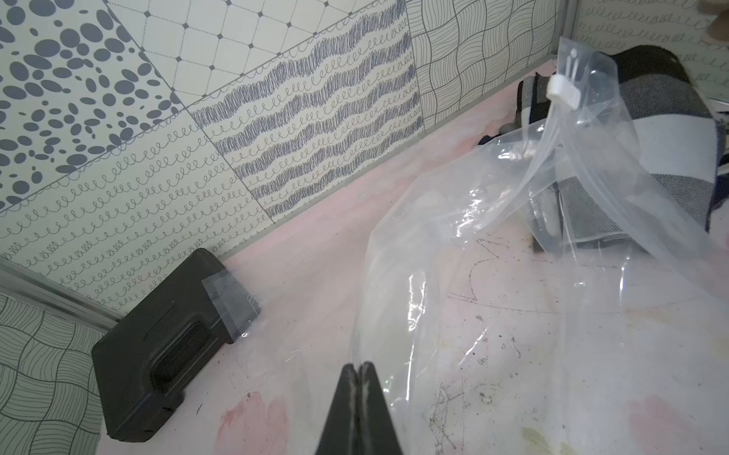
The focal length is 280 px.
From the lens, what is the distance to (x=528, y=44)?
0.66m

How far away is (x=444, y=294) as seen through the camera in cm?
40.8

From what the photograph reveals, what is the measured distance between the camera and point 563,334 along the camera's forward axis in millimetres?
337

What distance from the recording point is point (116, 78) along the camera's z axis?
1.274 feet

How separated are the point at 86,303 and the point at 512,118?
933 mm

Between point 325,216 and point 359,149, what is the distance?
0.16 m

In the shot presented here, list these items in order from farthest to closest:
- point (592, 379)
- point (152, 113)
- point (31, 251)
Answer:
point (31, 251) > point (152, 113) > point (592, 379)

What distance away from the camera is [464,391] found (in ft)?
1.09

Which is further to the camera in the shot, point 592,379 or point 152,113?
point 152,113

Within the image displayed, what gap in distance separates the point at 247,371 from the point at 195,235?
29.7 cm

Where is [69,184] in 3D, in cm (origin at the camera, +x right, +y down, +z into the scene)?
(-47.1, -6.5, 43.6)

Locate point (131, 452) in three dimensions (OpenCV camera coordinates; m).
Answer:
(-0.339, 0.307, 0.408)

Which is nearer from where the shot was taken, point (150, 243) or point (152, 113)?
point (152, 113)

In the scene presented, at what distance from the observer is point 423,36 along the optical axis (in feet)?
1.77

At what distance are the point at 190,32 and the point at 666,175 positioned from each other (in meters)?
0.63

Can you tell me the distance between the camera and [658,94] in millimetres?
361

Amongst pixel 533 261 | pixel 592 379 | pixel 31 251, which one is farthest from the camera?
pixel 31 251

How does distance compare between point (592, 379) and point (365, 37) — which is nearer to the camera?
point (592, 379)

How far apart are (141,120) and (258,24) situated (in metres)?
0.23

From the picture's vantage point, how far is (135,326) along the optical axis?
0.46 metres

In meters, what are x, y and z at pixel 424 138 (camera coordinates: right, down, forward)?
(0.135, -0.188, 0.634)

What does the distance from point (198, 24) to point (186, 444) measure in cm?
55.8

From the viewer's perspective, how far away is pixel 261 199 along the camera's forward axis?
59.3cm
